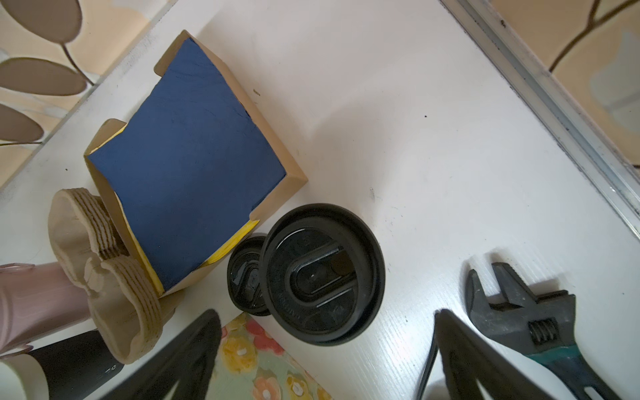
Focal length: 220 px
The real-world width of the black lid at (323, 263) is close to 8.0cm.
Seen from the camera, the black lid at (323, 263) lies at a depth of 14.2cm.
